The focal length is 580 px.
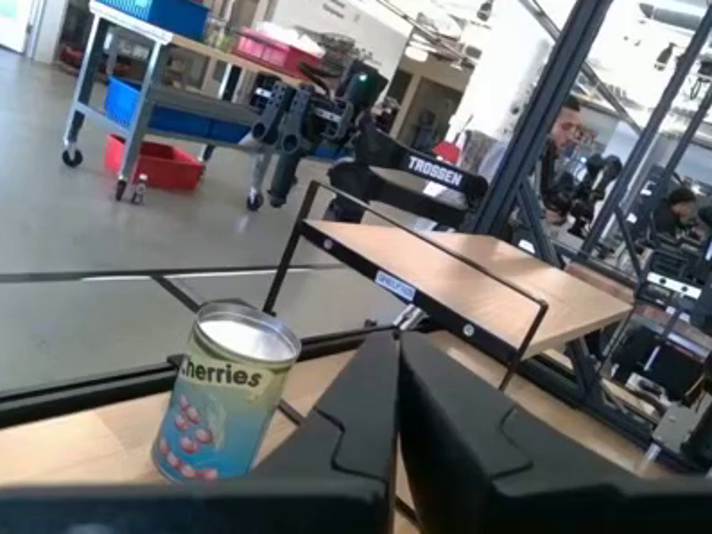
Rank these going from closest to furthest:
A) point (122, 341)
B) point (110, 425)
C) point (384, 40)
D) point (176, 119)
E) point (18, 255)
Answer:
1. point (110, 425)
2. point (122, 341)
3. point (18, 255)
4. point (176, 119)
5. point (384, 40)

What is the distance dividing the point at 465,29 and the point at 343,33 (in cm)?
101.7

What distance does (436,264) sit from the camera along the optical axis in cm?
49.3

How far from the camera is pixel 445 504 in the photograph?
0.268 feet

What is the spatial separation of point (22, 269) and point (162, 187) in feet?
6.702

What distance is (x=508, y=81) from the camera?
4.791 meters

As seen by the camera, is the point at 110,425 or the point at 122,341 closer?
the point at 110,425

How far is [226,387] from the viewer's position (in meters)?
0.335

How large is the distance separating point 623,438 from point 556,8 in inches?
181.23

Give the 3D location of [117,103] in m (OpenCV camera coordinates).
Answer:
(-1.491, -1.025, 3.595)

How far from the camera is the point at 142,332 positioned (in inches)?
91.66

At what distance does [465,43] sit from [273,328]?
16.254ft

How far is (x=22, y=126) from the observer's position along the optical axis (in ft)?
13.299

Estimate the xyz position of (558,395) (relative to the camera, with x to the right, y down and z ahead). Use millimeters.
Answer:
(260, 165, 753)

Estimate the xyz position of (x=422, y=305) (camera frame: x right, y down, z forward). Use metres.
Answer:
(0.045, 0.026, 0.402)

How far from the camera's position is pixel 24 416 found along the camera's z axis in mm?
360

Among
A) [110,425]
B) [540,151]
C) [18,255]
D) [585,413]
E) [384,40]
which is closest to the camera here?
[110,425]

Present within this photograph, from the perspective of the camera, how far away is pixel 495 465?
0.208 ft

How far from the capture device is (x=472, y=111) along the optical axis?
4.919 m

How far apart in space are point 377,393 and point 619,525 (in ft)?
0.133

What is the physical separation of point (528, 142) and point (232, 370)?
60.0 cm

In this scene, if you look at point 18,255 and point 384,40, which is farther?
point 384,40
